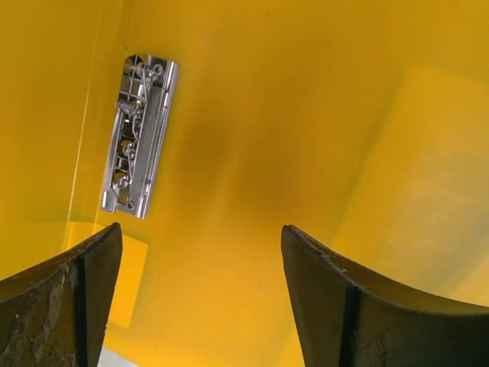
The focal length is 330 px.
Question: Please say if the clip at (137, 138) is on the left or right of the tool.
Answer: Left.

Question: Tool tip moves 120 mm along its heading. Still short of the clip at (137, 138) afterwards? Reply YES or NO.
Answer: NO.

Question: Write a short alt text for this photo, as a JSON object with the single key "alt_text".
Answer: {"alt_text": "A shiny metal fitting on a yellow surface, with two dark gripper fingers in the foreground"}

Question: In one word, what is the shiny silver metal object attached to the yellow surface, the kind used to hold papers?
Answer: Clip

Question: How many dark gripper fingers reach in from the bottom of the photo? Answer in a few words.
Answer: Two gripper fingers

